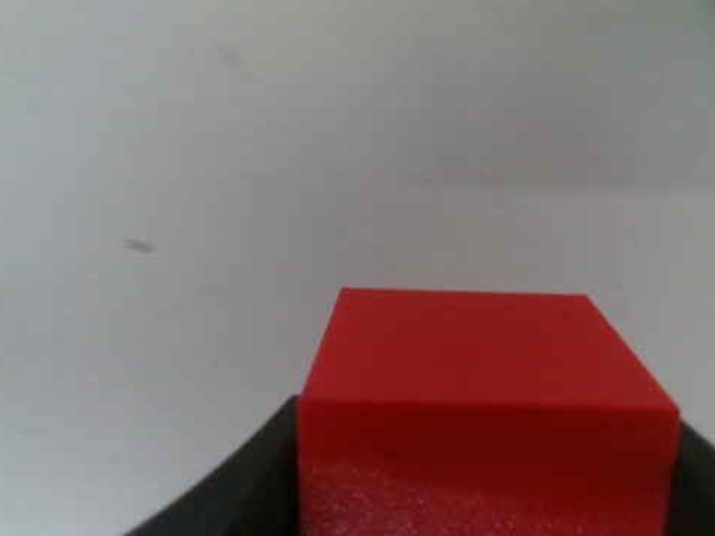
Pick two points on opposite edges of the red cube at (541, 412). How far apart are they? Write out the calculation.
True size ≈ 5.0 cm
Endpoints: (298, 412), (678, 412)
Size in the image = 678 − 298 = 380 px
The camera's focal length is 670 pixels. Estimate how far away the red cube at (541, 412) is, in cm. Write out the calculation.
Distance = focal length × true size ÷ size in the image = 670 × 5.0 ÷ 380 = 8.8 cm
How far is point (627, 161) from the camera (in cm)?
20.4
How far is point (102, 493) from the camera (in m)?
0.208
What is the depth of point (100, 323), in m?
0.200
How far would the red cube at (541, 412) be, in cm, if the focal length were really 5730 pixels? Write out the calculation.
Distance = focal length × true size ÷ size in the image = 5730 × 5.0 ÷ 380 = 75.4 cm
